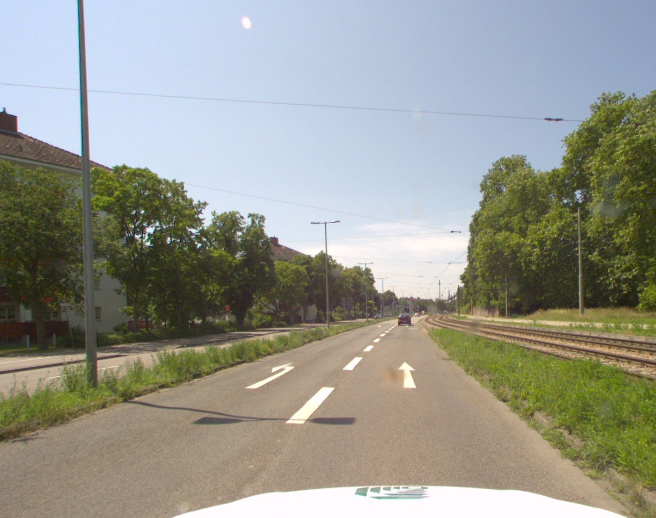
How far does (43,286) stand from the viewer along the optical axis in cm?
2803

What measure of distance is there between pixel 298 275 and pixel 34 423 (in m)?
58.8

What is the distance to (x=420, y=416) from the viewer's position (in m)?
6.34

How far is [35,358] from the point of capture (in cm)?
2148

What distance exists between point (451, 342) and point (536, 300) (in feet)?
176

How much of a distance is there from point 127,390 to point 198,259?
33523mm

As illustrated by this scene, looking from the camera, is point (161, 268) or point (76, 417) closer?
point (76, 417)

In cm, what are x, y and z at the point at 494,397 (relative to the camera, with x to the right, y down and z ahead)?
(299, 245, 751)

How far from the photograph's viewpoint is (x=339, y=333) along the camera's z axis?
115 feet

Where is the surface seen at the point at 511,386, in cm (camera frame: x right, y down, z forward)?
(340, 230, 773)

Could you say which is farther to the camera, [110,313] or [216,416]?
[110,313]

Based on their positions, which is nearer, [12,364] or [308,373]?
[308,373]

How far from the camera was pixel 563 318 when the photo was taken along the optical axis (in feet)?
124

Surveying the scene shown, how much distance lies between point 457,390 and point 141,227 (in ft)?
103

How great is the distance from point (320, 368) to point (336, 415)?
6249 millimetres

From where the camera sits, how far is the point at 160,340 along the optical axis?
114 ft

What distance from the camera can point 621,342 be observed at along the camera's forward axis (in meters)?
16.4

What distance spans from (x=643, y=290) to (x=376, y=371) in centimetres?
4301

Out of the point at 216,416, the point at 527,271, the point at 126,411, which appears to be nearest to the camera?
the point at 216,416

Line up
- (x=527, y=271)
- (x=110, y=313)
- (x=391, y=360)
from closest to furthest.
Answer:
(x=391, y=360) → (x=110, y=313) → (x=527, y=271)

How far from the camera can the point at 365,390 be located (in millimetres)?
8889

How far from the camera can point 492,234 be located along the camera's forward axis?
5744 cm

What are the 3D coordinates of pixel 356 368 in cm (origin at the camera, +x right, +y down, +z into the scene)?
(84, 310, 1259)
